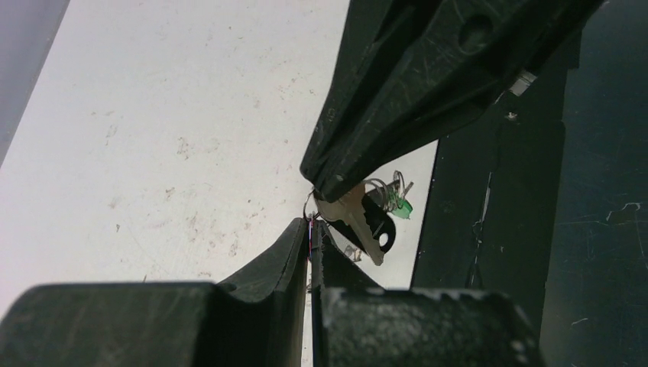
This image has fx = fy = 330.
Q: What's the distance to the point at (422, 276) from the camera position in cm? Answer in JSON.
A: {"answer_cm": 37.2}
Q: How far back from the lens is the point at (264, 19) in cm? Answer in JSON.
A: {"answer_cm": 49.9}
Q: How much distance lies between the point at (399, 70) and the point at (264, 19), point to point in cm? Answer in JSON.
A: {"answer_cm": 46.7}
Q: distance camera the point at (476, 288)
I need it in cm. Answer in JSON.
A: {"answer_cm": 35.6}
